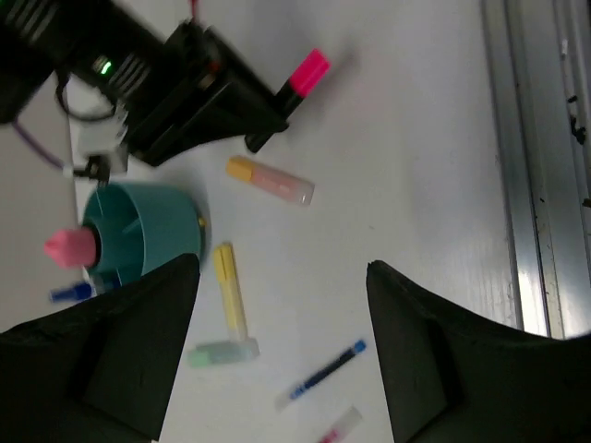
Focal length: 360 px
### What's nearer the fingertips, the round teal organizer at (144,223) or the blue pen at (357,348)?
the blue pen

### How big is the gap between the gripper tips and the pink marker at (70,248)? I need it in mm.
Estimated at 321 mm.

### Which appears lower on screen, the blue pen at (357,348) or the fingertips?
The blue pen at (357,348) is lower in the frame.

